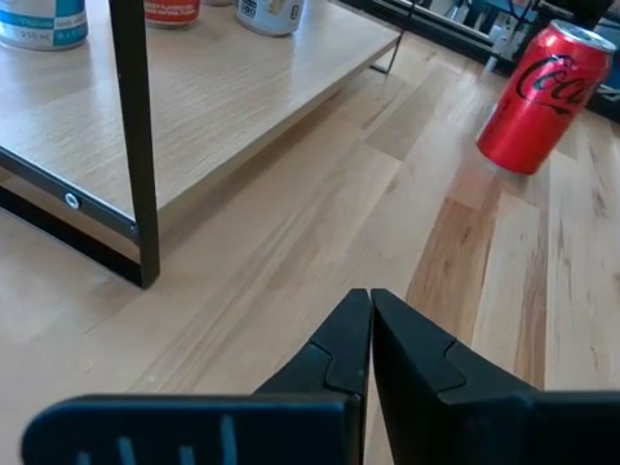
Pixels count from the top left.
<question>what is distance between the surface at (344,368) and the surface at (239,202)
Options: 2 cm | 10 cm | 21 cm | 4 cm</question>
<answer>21 cm</answer>
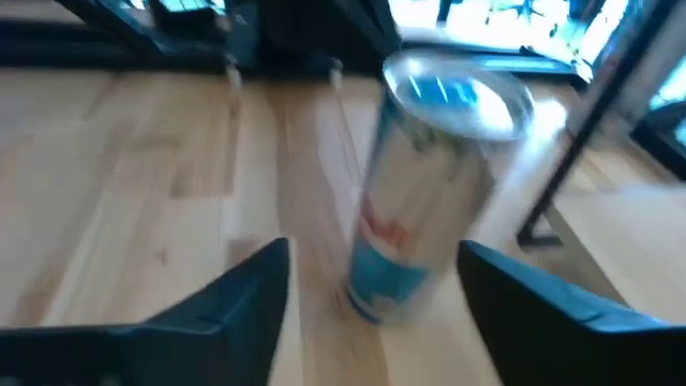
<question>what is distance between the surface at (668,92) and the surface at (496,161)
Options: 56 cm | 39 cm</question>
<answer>39 cm</answer>
